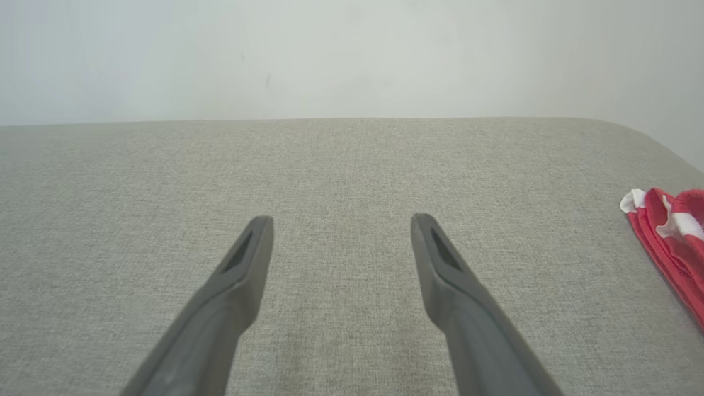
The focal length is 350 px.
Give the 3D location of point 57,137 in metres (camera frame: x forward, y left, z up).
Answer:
(0.356, 0.306, 0.063)

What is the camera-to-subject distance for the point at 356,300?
0.596ft

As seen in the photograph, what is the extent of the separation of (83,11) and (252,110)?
273 millimetres

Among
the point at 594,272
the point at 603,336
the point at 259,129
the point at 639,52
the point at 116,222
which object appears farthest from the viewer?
the point at 639,52

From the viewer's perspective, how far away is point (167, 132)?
367 mm

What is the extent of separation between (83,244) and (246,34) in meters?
0.41

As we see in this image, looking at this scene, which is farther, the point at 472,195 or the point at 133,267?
the point at 472,195

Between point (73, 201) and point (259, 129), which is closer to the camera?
point (73, 201)

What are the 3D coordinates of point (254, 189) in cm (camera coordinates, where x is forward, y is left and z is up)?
(26.3, 7.4, 0.7)

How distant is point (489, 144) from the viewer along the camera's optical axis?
0.33 m

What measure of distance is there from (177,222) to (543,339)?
22.9 centimetres

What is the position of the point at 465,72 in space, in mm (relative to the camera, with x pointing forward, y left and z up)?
(532, -173, 191)

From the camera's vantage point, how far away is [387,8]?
49.3 cm

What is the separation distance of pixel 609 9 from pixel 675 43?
124mm

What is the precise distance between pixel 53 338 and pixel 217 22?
47.8 cm

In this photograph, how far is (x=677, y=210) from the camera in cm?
20.6

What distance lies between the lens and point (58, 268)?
0.654 ft

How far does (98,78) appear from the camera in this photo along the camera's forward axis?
0.56 m

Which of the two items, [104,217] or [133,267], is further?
[104,217]

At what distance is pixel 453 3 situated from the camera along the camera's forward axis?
48.6cm

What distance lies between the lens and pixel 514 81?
536 millimetres

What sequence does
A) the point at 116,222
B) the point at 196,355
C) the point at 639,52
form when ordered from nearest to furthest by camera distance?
the point at 196,355 → the point at 116,222 → the point at 639,52

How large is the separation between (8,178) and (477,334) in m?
0.38
